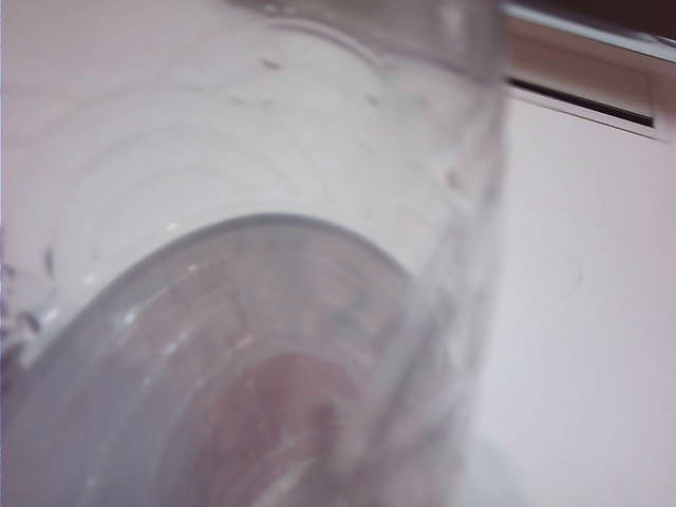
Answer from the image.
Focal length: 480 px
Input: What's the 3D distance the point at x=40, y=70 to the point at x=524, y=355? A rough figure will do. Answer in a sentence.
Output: The distance of the point at x=40, y=70 from the point at x=524, y=355 is about 35 cm.
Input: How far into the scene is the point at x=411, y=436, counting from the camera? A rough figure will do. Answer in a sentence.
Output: The distance between the camera and the point at x=411, y=436 comes out to 20 cm.
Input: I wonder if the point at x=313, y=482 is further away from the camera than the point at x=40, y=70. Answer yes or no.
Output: No
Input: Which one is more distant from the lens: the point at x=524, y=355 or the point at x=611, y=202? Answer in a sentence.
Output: Of the point at x=524, y=355 and the point at x=611, y=202, the one with the larger depth is the point at x=611, y=202.
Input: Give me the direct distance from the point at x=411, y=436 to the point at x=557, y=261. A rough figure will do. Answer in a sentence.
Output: The vector from the point at x=411, y=436 to the point at x=557, y=261 has a length of 14 cm.
